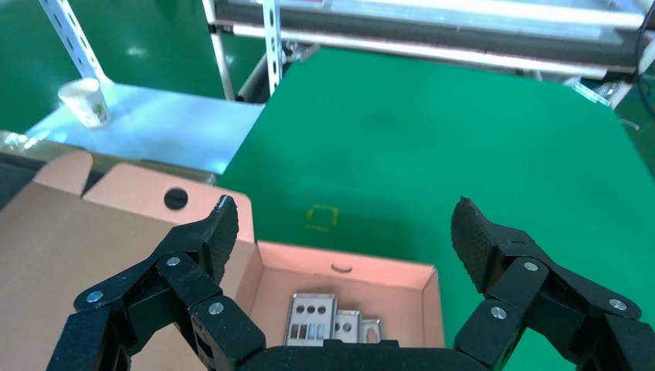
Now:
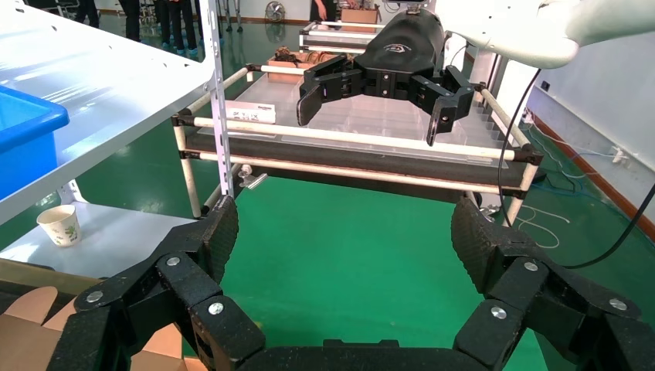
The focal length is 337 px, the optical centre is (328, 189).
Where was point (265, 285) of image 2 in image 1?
[337, 167]
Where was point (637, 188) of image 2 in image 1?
out of view
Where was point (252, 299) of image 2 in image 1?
[324, 182]
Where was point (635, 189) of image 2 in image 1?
out of view
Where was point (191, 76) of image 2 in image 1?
out of view
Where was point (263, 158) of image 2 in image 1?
[310, 30]
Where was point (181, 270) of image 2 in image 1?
on the gripper
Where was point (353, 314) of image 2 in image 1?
[450, 203]
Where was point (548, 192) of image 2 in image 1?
hidden
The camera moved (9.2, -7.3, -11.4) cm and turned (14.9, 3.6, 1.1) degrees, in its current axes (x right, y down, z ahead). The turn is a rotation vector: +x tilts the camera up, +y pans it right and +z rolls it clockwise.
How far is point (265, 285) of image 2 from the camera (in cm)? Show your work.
Match in image 1: (337, 167)
Lens distortion: small
Without the rotation = (337, 167) rotated by (-14.9, -3.6, -1.1) degrees = (316, 256)
Disparity in x = 316 - 265 = 51 px
Pixels from centre = 316 - 328 = -12 px
Depth = (focal length × move right - pixels from centre × move ahead) / disparity = (337 × 9.2 - (-12) × (-11.4)) / 51 = (3100.4 - 136.8) / 51 = 2963.6 / 51 = 58.1 cm
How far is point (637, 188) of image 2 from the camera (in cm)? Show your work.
Match in image 1: out of view, so can't triangulate
Depth ≈ 200.4 cm
